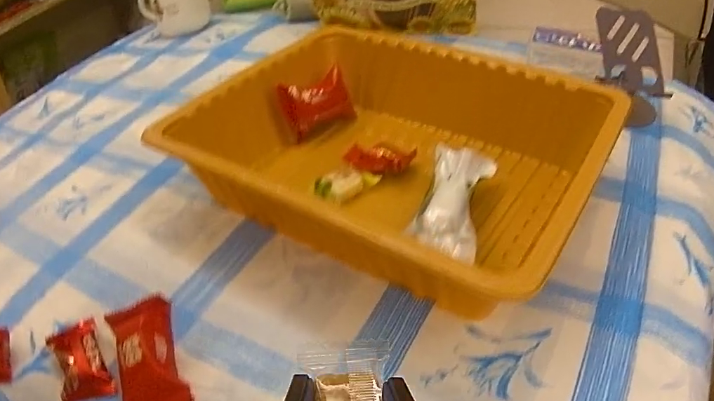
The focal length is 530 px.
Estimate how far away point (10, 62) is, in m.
1.148
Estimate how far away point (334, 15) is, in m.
0.567
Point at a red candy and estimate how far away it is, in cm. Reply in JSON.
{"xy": [74, 347], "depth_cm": 27.3}
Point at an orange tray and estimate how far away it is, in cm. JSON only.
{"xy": [550, 128], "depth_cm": 35.3}
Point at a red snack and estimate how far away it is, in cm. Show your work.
Position in the image: (323, 103)
Opposite edges: (284, 115), (347, 93)
Size in the image = √((347 − 284)² + (115 − 93)²) = 67 px
Real size ≈ 5.5 cm
Distance from the camera = focal length × real size ÷ size in the image = 530 × 5.5 ÷ 67 = 43.5 cm
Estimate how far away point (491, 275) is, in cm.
21.6
